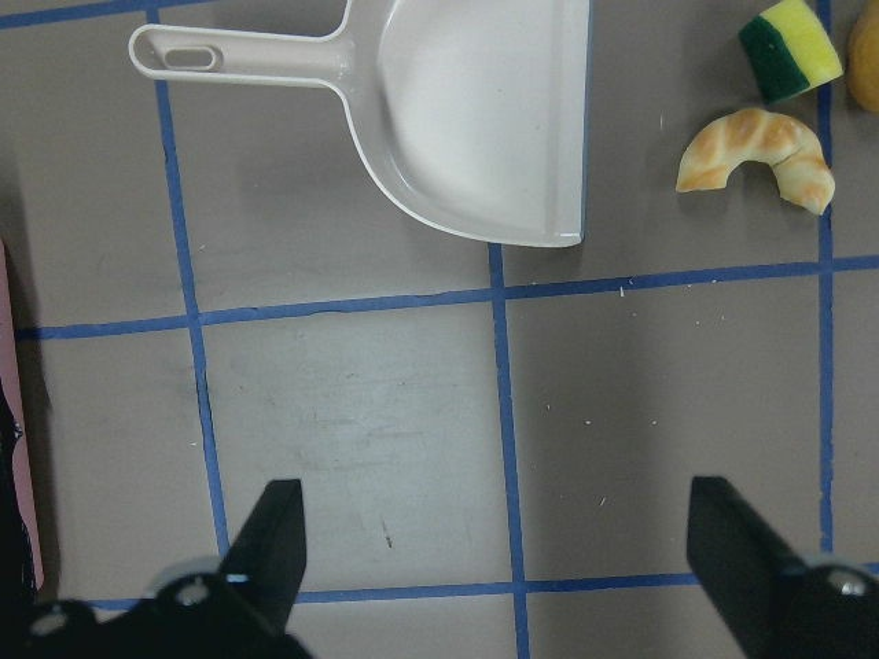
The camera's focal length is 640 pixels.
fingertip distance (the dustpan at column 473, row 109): 364 mm
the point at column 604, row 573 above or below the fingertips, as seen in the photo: below
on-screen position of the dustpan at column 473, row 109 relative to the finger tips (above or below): above
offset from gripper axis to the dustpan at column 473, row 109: left by 3 mm, up by 130 mm
